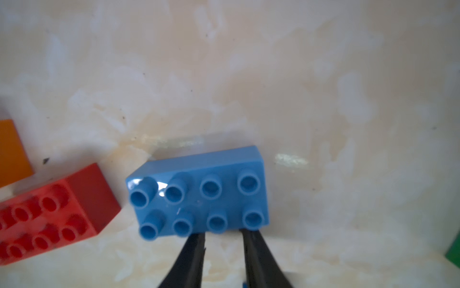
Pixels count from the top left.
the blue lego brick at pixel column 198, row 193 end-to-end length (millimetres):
58
